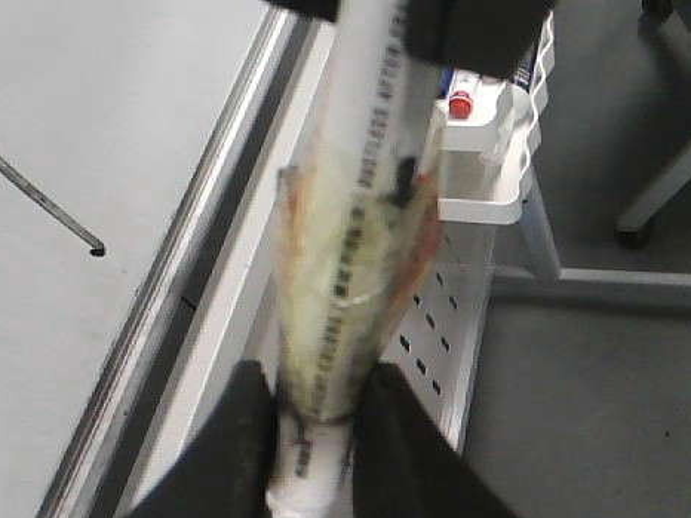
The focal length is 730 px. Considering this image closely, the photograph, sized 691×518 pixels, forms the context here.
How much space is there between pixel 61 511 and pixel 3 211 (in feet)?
0.335

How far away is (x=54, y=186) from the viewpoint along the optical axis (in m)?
0.237

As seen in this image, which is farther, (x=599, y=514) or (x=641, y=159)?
(x=641, y=159)

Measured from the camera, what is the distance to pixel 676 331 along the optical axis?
1.065 metres

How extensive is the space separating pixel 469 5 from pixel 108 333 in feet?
0.715

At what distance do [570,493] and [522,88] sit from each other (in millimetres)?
657

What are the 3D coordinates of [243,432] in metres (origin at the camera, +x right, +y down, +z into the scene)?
(-0.012, 0.021, 0.090)

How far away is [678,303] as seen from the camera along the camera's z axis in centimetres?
108.3

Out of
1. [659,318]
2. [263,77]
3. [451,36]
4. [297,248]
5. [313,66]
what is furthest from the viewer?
[659,318]

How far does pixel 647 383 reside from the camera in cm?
104.2

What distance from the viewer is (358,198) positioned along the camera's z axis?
3.75 inches

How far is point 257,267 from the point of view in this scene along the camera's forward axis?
0.345m

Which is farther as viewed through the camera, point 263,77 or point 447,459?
point 263,77

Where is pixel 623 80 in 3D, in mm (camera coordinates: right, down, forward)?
(503, -323, 1334)

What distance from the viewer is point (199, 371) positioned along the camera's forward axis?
31.4 centimetres

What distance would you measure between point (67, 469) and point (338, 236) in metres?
0.192

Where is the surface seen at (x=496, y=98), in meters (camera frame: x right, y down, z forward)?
(0.095, -0.102, 0.462)

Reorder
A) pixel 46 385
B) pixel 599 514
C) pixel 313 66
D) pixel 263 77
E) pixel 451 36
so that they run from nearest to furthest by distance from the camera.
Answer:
pixel 451 36 < pixel 46 385 < pixel 263 77 < pixel 313 66 < pixel 599 514

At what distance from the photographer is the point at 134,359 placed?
0.273 m

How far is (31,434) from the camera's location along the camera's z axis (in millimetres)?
235

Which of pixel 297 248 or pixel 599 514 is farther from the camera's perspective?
pixel 599 514

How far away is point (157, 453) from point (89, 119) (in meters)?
0.137
